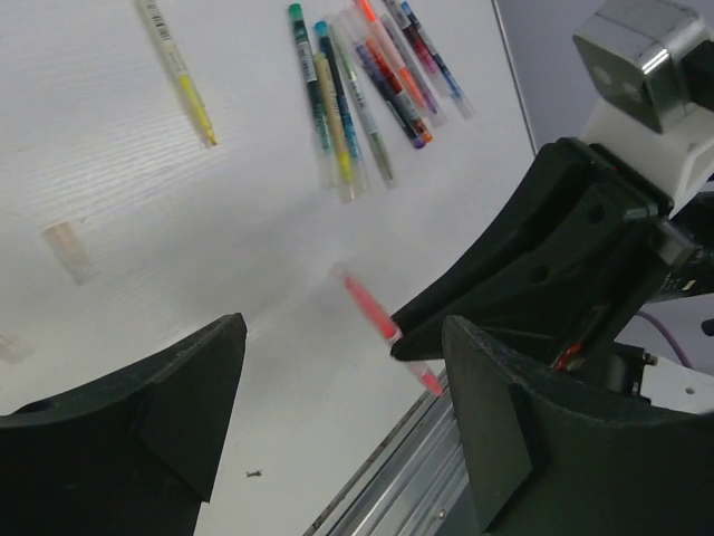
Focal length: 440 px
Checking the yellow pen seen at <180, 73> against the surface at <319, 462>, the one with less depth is the yellow pen seen at <180, 73>.
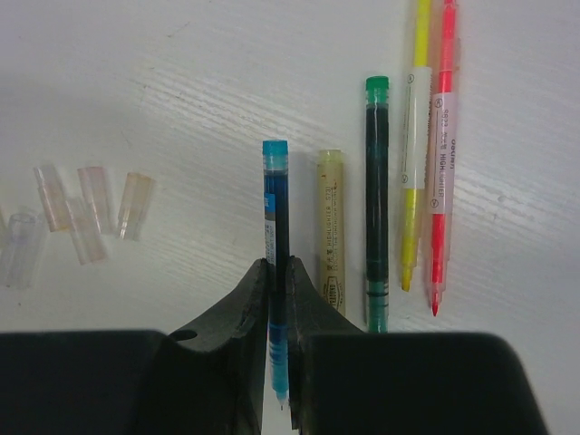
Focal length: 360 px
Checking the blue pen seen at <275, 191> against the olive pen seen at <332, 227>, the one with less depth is the blue pen.
